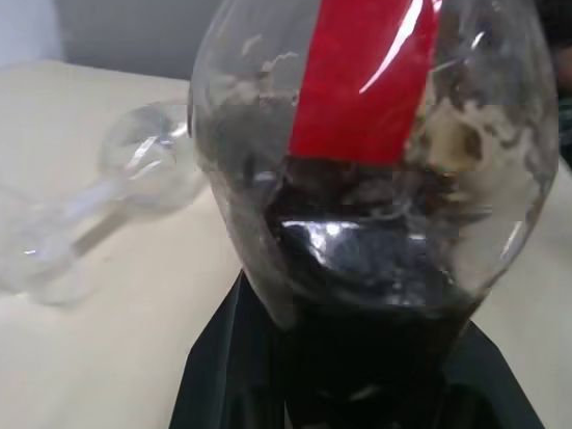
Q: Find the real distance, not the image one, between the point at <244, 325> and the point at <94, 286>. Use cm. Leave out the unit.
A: 18.5
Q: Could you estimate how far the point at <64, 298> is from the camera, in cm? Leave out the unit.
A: 21.3
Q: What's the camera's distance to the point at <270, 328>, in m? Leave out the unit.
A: 0.067
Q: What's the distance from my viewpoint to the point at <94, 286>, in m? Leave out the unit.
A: 0.223
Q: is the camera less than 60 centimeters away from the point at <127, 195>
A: yep
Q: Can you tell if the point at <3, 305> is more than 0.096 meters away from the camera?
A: yep
